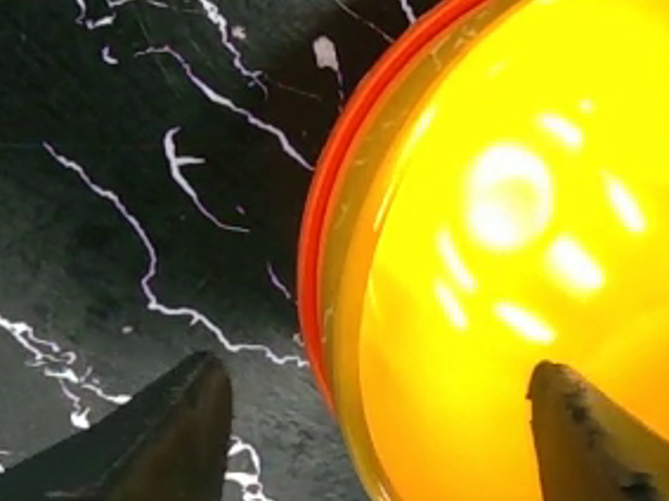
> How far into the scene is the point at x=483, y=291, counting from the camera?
I'd say 190 millimetres.
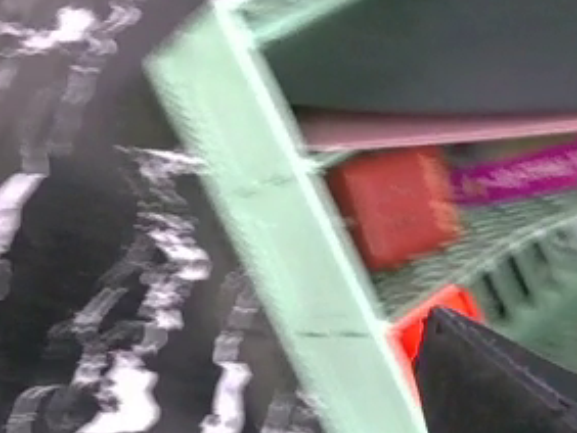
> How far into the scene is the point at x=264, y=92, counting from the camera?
I'd say 353 millimetres.
